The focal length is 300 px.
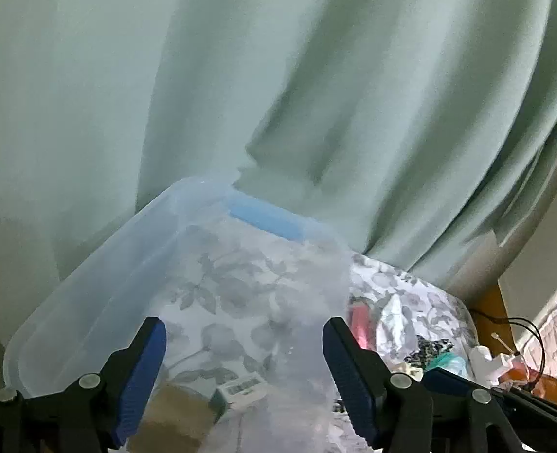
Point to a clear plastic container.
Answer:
(82, 300)

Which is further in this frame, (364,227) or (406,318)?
(364,227)

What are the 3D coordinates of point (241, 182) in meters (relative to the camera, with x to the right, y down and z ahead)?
(-0.073, -0.087, 0.580)

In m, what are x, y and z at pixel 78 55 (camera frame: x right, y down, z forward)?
(-0.152, -0.140, 0.168)

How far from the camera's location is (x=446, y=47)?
1.167 feet

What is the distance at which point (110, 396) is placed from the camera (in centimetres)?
5.9

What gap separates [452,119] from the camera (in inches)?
16.27

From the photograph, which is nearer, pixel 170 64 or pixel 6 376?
pixel 6 376

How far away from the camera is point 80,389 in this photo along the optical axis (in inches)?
2.28

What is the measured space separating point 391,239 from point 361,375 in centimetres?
51.5

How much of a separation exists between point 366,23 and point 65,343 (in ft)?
1.65

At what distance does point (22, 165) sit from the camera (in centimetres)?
15.9

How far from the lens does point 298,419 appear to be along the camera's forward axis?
28.5cm

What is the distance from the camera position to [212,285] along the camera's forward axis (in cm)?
42.9

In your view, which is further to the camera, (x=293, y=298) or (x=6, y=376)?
(x=293, y=298)

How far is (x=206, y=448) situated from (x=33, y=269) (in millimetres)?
247

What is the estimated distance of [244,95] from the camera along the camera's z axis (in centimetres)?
40.9

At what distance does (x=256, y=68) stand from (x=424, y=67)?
258 millimetres
